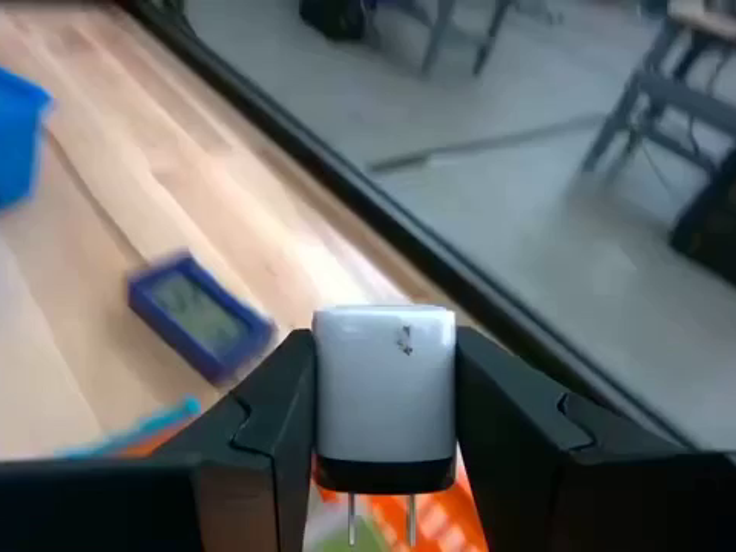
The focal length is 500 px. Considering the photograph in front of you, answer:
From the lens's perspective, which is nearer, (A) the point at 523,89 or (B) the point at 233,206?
(B) the point at 233,206

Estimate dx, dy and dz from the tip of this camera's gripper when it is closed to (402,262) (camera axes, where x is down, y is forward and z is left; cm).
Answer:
(-2.6, 20.0, -1.5)

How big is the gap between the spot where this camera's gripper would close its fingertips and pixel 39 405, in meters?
0.155

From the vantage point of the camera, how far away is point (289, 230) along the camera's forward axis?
303 mm

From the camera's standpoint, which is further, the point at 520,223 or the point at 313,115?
the point at 313,115

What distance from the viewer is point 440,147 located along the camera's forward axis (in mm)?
2445

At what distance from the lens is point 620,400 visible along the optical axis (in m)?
0.245

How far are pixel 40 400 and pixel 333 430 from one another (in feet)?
0.498

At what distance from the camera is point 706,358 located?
5.838 feet

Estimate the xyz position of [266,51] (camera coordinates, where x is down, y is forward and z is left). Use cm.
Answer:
(-127.3, 279.6, 58.0)

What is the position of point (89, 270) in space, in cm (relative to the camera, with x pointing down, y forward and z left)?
(-0.3, 23.7, 13.6)

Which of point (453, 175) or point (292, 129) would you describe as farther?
point (453, 175)

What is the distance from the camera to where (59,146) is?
0.982 ft

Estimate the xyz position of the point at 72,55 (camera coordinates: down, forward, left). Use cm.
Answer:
(-17.8, 39.0, 23.9)

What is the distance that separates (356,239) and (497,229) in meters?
1.812

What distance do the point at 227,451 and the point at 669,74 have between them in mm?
3022

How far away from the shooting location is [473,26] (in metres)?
3.418

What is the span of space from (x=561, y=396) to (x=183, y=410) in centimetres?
15.3

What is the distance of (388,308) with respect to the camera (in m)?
0.101

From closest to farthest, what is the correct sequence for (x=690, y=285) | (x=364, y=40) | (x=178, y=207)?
(x=178, y=207) → (x=690, y=285) → (x=364, y=40)

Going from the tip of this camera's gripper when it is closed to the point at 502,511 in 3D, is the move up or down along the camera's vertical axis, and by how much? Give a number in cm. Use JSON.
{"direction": "down", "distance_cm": 1.9}

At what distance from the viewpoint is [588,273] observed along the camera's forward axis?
6.486ft

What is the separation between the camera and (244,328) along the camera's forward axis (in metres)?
0.219

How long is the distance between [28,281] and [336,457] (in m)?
0.199

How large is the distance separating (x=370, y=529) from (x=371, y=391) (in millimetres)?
79

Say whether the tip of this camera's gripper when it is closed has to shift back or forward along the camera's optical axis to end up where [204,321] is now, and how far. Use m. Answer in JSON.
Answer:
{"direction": "forward", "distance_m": 0.107}

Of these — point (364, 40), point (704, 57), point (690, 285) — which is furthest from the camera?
point (364, 40)
